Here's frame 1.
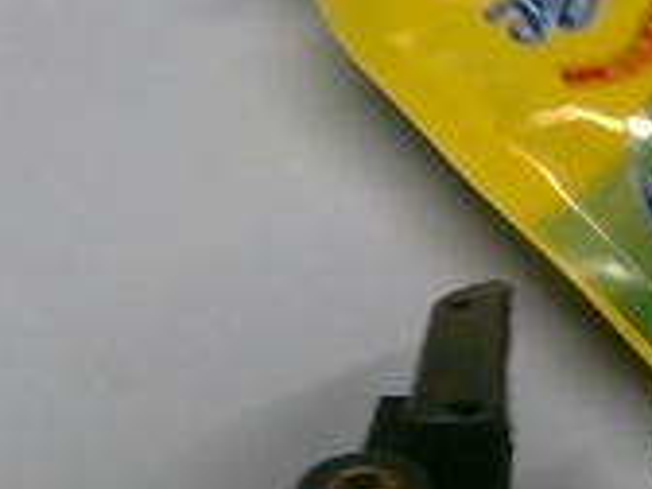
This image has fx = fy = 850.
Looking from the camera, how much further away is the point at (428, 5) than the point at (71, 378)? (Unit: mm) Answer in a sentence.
With the point at (71, 378) set to zero depth, the point at (428, 5) sits at 24 millimeters.
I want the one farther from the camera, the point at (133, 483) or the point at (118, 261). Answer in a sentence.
Looking at the point at (133, 483) and the point at (118, 261), the one further back is the point at (118, 261).
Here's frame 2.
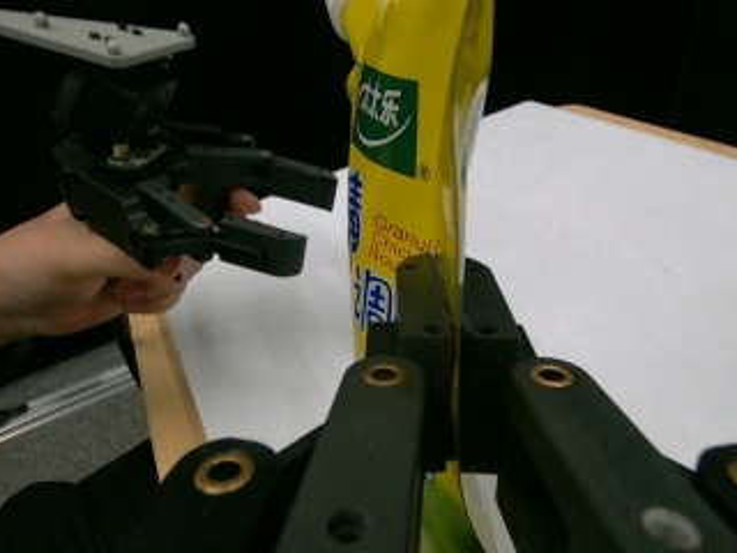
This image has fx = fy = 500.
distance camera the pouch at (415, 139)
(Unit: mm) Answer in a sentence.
Relative to the camera, the pouch at (415, 139) sits at a depth of 105 millimeters.
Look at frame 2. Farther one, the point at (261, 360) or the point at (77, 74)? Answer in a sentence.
Of the two, the point at (261, 360) and the point at (77, 74), the farther is the point at (261, 360).
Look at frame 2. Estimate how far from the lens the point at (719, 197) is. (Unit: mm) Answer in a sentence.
From the lens, the point at (719, 197) is about 395 millimeters away.
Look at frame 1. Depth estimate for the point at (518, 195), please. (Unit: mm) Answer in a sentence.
The distance between the lens and the point at (518, 195) is 135 millimeters.
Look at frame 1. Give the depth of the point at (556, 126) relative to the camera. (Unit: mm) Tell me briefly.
The point at (556, 126) is at a depth of 139 millimeters.
